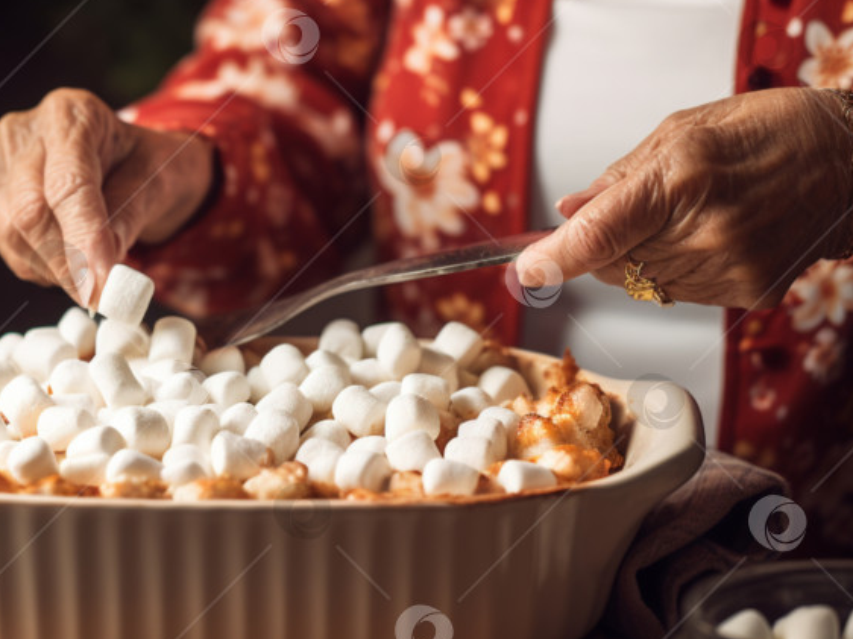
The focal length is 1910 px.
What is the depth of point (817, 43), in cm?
106.6
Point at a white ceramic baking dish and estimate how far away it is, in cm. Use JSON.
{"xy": [231, 565], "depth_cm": 78.0}
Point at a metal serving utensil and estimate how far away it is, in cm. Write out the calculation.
Pixel: (360, 280)
Edge pixels: (199, 331), (548, 231)
Apparent size = sqrt((548 - 199)**2 + (331 - 231)**2) = 363 px
Physical size ~ 18.2 cm
Distance from the camera = focal length * physical size / apparent size = 1910 * 18.2 / 363 = 95.8 cm
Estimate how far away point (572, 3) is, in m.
1.155
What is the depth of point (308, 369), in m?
0.923
